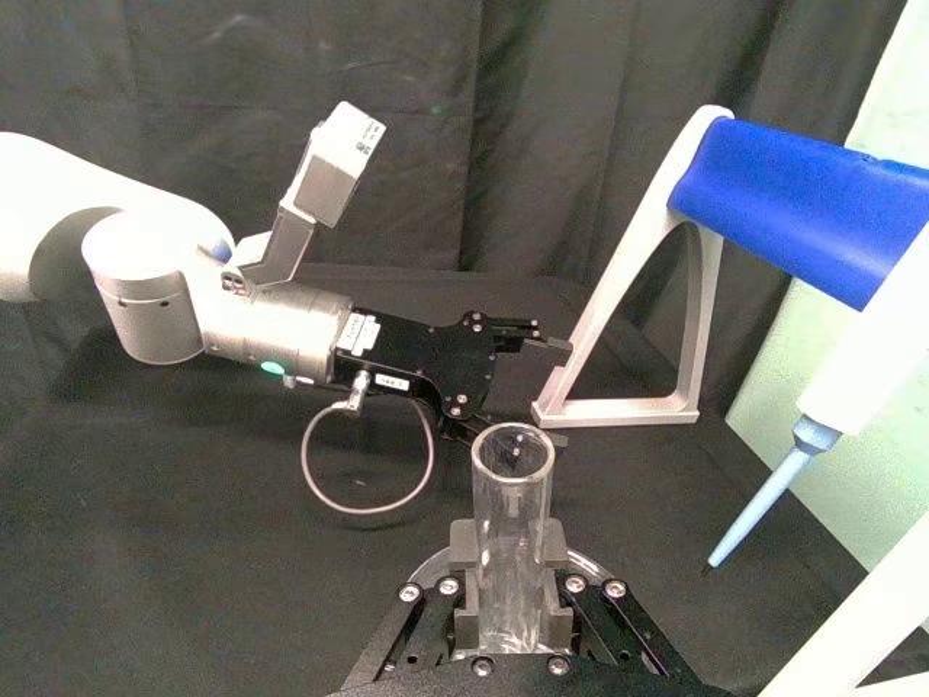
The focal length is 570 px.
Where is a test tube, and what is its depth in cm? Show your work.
Position in the image: (514, 453)
Edges: (476, 537), (543, 537)
Size in pixels = 543 - 476 = 67 px
True size ≈ 1.6 cm
Depth = focal length · true size / size in pixels = 570 · 1.6 / 67 = 13.6 cm
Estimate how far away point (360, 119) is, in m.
0.26
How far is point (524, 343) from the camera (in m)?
0.39
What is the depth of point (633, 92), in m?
0.72
